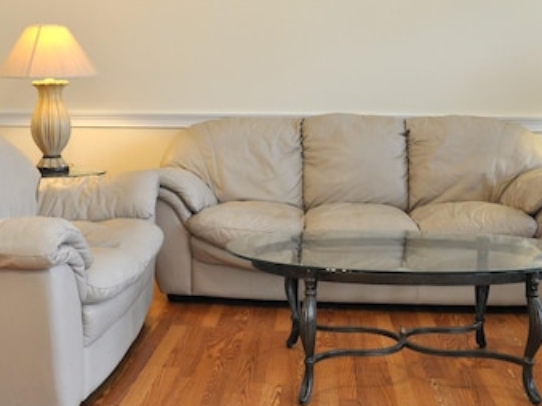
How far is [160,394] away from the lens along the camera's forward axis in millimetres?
2634

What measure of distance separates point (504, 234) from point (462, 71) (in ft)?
4.00

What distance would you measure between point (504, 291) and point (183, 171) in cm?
156

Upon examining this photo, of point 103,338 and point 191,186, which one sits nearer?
point 103,338

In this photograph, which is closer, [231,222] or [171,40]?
[231,222]

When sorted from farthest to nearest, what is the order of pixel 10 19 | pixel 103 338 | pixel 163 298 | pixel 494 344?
pixel 10 19, pixel 163 298, pixel 494 344, pixel 103 338

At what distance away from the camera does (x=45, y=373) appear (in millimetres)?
2273

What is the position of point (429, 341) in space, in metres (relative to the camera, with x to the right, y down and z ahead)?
(0.62, 0.54, 3.28)

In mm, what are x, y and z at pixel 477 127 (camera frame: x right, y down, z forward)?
(1033, -385, 4131)

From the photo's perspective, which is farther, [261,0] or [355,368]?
[261,0]

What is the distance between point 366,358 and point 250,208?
3.38 ft

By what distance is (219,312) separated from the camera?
142 inches

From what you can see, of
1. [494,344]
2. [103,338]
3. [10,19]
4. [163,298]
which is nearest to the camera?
[103,338]

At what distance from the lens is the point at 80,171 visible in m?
3.91

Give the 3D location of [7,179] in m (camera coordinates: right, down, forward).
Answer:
(-1.05, -0.09, 3.16)

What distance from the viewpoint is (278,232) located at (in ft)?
10.2

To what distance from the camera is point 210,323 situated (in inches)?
135

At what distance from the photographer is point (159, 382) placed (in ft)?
8.96

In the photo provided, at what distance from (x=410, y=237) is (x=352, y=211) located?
69 cm

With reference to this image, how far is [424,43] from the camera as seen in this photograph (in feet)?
14.5

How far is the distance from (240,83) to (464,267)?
222 cm

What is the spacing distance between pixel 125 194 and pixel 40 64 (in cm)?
82

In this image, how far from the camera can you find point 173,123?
4.55 m
